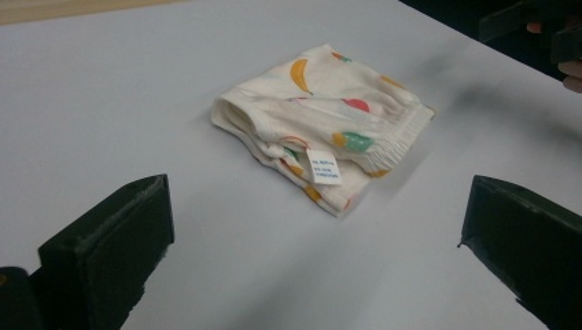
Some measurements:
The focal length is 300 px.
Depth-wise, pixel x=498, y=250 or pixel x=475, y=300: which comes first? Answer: pixel x=498, y=250
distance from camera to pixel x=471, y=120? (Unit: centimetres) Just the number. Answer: 32.0
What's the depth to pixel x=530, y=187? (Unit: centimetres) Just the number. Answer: 26.8
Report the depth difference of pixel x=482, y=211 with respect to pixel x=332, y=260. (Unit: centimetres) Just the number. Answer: -9.8
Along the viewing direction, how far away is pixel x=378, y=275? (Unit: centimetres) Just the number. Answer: 17.8
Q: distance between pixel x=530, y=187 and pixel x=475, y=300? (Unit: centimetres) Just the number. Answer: 14.7
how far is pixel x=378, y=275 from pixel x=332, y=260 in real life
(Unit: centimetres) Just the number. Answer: 2.9
